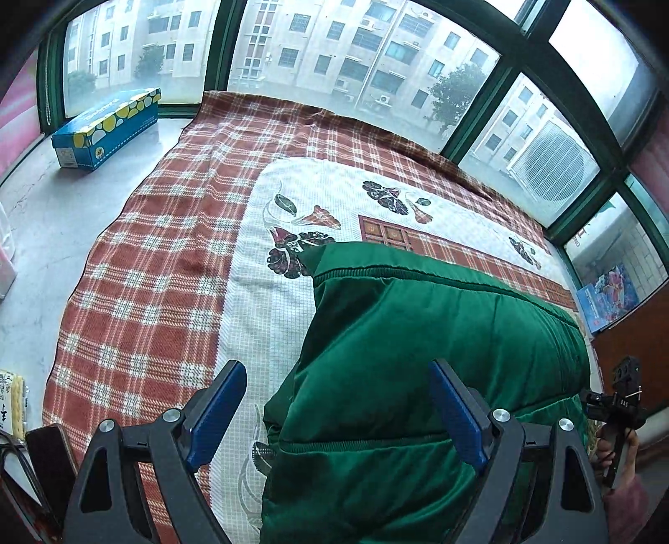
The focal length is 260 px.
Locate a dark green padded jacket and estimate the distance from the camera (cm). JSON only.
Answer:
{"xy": [422, 347], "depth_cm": 15.3}

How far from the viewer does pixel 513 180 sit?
58.3 cm

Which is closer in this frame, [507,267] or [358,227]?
[358,227]

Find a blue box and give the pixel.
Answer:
(109, 130)

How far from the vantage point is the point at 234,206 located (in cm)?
29.6

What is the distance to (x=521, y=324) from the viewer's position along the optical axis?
17.7 centimetres

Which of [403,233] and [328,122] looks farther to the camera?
[328,122]

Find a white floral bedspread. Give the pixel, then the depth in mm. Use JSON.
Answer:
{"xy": [268, 301], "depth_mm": 243}

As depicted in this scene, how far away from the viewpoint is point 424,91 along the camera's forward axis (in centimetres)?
42.0

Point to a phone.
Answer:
(46, 456)

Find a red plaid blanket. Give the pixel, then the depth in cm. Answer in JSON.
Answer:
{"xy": [138, 268], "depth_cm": 22.2}

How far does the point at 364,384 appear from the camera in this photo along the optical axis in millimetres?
143

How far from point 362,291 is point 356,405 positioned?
69 millimetres

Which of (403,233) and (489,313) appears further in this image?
(403,233)

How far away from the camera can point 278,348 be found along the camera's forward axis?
0.726ft

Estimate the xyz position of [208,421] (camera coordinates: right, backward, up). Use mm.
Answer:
(-41, -68, -43)

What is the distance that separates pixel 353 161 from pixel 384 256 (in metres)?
0.341

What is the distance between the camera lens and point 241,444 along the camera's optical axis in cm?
16.7

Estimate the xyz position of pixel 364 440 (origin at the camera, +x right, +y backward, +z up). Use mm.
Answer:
(19, -139, -93)

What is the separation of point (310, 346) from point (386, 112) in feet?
1.841

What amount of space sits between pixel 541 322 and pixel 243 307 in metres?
0.292

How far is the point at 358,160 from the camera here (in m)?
0.449

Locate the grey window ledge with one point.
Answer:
[50, 226]
